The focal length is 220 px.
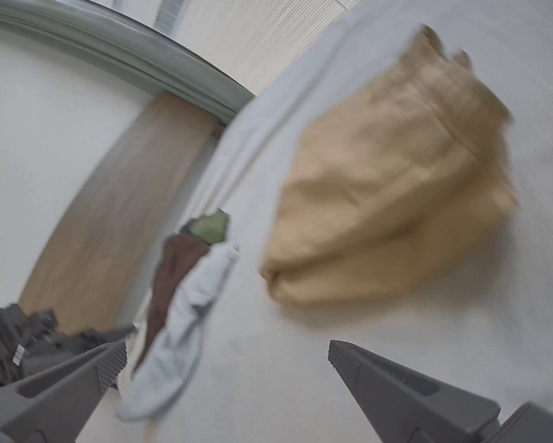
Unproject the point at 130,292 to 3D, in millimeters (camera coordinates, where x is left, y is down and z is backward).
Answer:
(587, 292, -729)

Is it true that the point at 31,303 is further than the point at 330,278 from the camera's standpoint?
Yes

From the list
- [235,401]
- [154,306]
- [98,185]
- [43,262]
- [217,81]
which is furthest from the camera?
[217,81]

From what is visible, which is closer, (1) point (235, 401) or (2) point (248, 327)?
(1) point (235, 401)

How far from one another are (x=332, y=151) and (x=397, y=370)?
0.649 feet

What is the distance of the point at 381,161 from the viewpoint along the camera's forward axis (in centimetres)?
15.5

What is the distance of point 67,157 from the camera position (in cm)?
70.5

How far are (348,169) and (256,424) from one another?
24.0cm

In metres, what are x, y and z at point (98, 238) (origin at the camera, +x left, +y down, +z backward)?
(0.707, 0.063, -0.690)

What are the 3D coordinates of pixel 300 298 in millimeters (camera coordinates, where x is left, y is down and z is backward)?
(-21, 62, -176)

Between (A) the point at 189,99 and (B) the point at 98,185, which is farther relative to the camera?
(A) the point at 189,99

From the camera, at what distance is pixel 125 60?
855mm

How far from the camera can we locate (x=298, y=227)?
20.3 centimetres

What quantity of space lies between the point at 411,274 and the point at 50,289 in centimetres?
102.7

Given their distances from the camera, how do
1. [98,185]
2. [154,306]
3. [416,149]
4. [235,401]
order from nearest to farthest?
[416,149] → [235,401] → [154,306] → [98,185]

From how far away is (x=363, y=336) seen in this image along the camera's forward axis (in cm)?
14.7

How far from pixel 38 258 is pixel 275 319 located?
37.87 inches

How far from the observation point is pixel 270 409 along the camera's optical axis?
6.25 inches

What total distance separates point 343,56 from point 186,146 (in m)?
0.890

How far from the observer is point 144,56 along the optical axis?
0.850 metres

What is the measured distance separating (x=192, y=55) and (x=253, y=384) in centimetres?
140.7

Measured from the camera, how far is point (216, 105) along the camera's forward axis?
1.138 m

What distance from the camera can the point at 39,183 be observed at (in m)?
0.593
